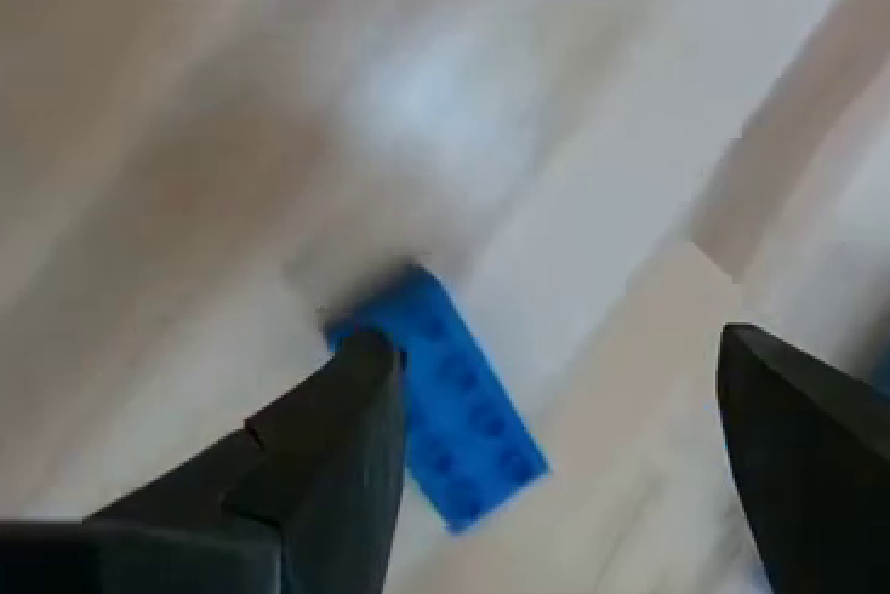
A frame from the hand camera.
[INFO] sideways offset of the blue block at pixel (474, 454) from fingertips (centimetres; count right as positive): -1.3
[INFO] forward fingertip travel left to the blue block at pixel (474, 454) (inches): 3.0
